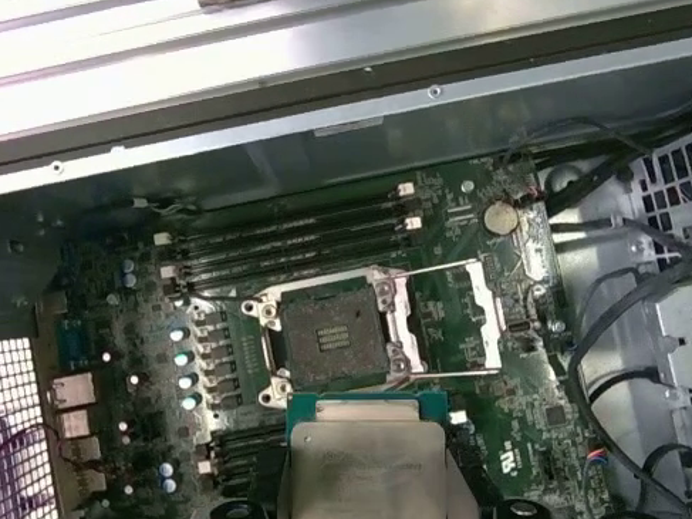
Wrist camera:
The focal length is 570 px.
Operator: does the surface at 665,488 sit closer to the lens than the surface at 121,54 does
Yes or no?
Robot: Yes.
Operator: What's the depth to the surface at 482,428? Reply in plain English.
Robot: 339 millimeters from the camera.
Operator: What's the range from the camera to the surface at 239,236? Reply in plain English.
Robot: Somewhere near 344 millimeters.
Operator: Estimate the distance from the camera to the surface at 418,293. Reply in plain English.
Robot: The surface at 418,293 sits about 344 millimeters away.
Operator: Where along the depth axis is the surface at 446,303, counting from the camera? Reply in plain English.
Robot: It's roughly 343 millimeters from the lens.
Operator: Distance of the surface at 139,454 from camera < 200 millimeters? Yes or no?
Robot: No.
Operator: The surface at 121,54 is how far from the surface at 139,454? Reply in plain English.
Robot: About 260 millimeters.
